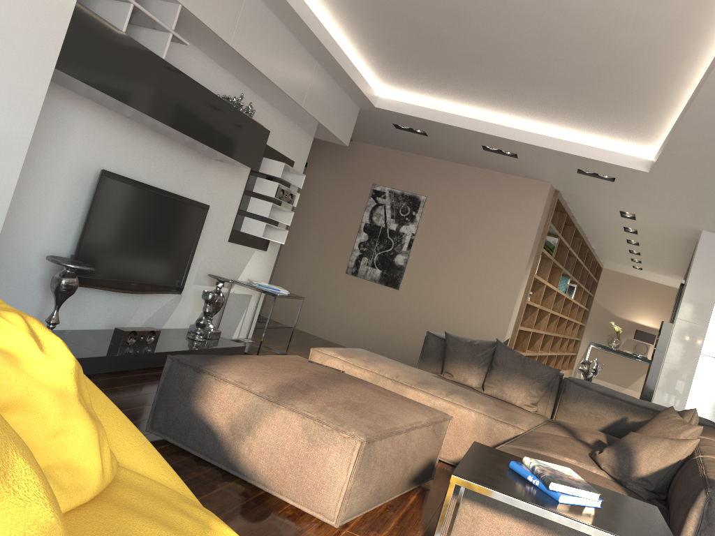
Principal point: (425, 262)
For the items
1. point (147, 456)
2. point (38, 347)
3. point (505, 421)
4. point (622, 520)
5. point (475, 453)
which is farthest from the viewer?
point (505, 421)

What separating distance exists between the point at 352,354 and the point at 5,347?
3.19m

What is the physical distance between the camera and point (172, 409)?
2676 mm

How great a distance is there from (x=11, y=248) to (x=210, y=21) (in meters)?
1.68

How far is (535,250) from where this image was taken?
703 cm

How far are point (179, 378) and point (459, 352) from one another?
2102mm

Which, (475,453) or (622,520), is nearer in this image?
(622,520)

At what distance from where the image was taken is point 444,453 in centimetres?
370

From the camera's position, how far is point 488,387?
4108mm

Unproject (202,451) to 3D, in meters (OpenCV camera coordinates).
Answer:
(-0.94, 0.81, 2.61)

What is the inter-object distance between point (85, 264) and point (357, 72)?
2.87 m

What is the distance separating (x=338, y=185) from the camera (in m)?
7.84

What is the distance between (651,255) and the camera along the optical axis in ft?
32.2

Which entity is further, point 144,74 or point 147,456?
point 144,74

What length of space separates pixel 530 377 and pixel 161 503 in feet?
10.2

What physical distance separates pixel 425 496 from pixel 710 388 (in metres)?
4.81

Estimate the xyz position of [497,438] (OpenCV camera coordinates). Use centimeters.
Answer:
(42, 103, 359)

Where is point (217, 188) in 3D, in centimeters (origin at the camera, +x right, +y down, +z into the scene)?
(-164, -58, 484)

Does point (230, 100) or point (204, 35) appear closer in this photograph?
point (204, 35)

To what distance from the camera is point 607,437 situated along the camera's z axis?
372 centimetres

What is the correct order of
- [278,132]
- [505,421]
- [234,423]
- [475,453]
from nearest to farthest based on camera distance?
[475,453] → [234,423] → [505,421] → [278,132]

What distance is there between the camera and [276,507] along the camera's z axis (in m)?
2.43

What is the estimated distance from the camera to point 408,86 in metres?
5.58
